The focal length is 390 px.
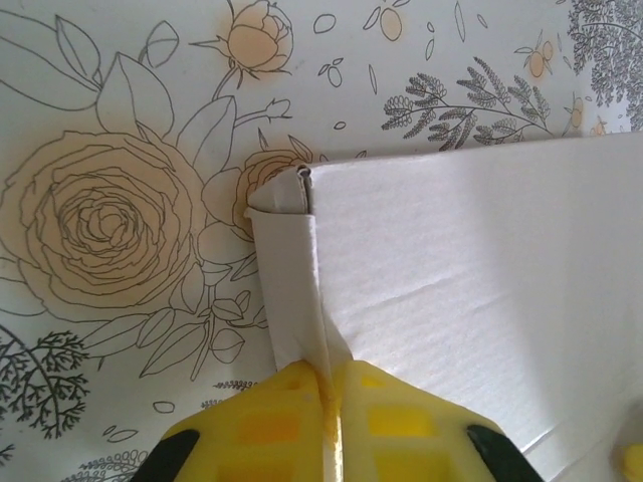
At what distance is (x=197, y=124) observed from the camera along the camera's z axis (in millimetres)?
91

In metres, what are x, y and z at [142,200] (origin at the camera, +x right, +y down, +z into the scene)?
(-0.041, -0.009, 0.087)

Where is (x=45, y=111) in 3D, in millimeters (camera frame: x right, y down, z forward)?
(-54, -25, 74)

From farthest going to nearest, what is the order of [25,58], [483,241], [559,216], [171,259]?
[559,216], [483,241], [171,259], [25,58]

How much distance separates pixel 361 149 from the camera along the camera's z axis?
0.395 feet

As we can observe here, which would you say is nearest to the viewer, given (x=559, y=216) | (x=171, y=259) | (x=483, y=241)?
(x=171, y=259)

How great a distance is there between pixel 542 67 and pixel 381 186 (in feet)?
0.43

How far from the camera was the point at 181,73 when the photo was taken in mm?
88

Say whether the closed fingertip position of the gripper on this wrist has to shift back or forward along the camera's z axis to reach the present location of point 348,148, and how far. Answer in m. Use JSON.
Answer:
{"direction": "forward", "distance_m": 0.024}

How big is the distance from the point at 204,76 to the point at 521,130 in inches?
5.55

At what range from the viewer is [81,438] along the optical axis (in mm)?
86

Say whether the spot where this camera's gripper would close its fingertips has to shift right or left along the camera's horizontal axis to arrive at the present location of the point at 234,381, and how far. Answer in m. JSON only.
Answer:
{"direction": "left", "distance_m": 0.026}

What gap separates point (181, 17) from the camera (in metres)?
0.09

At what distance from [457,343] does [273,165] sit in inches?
2.96

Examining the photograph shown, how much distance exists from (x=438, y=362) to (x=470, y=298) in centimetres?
2.2

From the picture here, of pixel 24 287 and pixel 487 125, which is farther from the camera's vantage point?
pixel 487 125

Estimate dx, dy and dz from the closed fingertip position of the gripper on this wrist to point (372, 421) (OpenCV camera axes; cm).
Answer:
(0.7, -0.2, -2.3)

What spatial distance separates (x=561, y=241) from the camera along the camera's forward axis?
152mm

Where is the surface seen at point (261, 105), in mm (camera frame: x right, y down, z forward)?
(-16, -35, 100)

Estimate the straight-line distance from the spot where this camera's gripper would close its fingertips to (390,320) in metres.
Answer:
0.02

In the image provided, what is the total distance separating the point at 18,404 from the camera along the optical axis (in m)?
0.08

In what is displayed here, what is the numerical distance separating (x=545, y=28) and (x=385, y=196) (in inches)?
5.48

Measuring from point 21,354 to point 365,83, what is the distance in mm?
109

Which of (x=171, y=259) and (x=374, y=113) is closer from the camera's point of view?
(x=171, y=259)

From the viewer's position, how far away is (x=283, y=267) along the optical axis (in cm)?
9.5

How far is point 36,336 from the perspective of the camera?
0.258 ft

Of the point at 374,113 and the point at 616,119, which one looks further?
the point at 616,119
